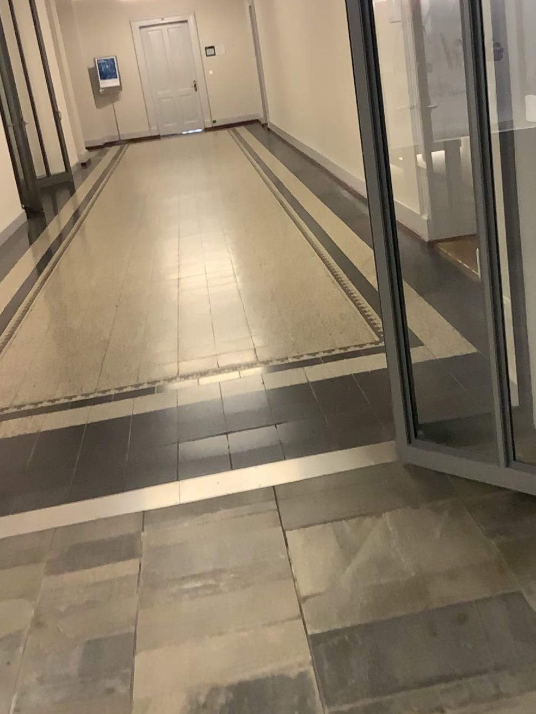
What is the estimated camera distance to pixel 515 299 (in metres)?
3.05

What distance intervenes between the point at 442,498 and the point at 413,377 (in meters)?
0.93

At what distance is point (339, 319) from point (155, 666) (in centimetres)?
263

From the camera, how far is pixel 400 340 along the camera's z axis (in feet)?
10.3

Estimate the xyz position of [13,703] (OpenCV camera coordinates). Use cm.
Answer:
(-63, 86, 227)

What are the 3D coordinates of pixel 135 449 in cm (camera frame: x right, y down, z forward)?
(-53, 37, 353)

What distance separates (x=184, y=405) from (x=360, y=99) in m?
1.69

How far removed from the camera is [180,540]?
9.32ft

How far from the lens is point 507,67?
103 inches

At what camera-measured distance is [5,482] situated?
3.43 m

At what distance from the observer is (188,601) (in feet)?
8.31

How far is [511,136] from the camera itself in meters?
2.67

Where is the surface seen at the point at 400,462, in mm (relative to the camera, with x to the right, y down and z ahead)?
(465, 366, 3071)

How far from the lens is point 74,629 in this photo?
2502 millimetres

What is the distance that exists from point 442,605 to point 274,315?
2645mm

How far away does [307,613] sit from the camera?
2405mm

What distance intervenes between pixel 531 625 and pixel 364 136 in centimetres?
152
